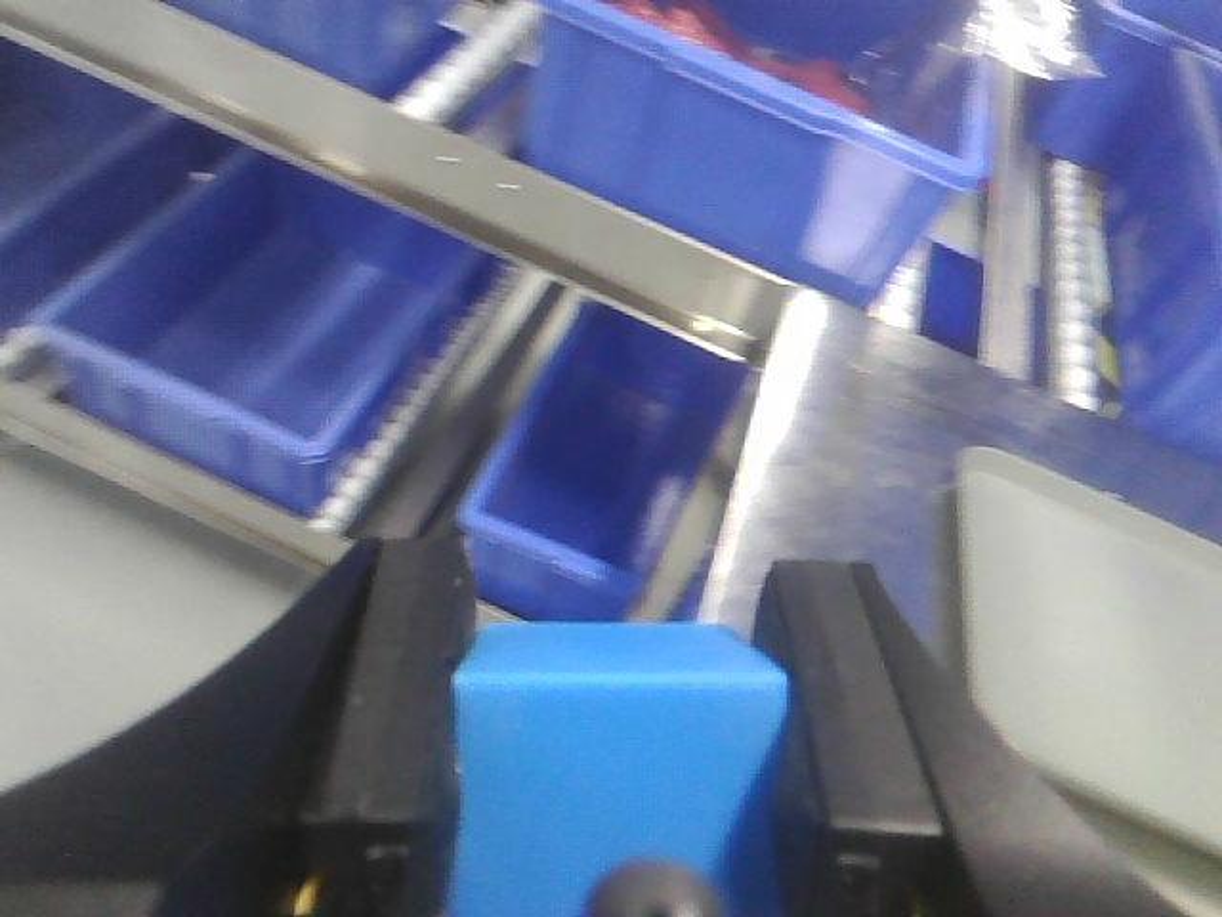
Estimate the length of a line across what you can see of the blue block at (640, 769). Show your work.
Physical size ≈ 3.1 cm
Edges: (461, 769), (774, 769)
Size in pixels = 774 - 461 = 313 px
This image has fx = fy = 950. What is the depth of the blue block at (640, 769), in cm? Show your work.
Depth = focal length · physical size / size in pixels = 950 · 3.1 / 313 = 9.4 cm
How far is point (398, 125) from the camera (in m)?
0.765
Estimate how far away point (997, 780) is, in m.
0.081
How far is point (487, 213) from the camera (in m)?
0.795
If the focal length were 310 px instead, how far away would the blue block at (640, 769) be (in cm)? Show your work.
Depth = focal length · physical size / size in pixels = 310 · 3.1 / 313 = 3.1 cm
